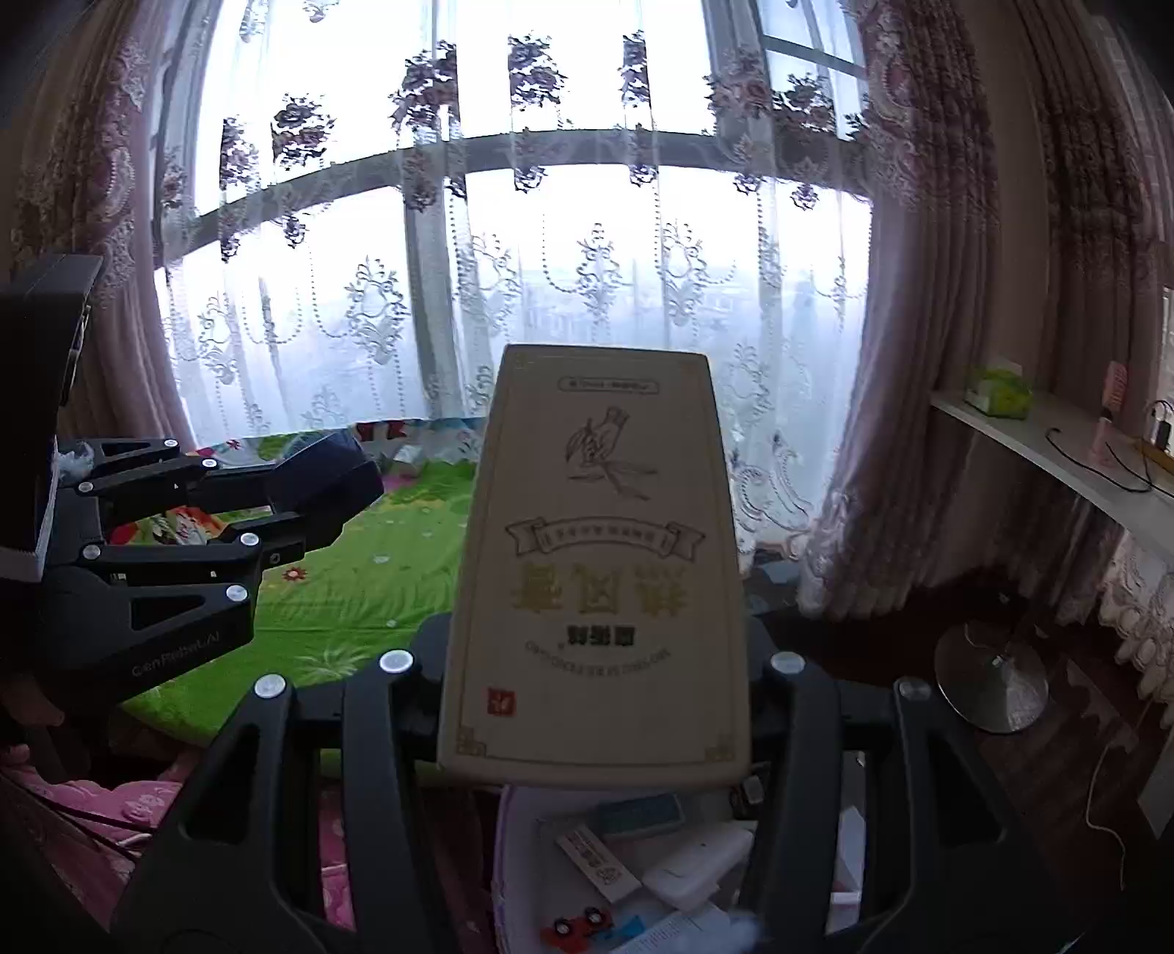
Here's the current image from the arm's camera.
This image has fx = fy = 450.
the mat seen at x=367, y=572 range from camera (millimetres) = 484
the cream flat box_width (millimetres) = 51
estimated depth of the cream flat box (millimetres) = 79
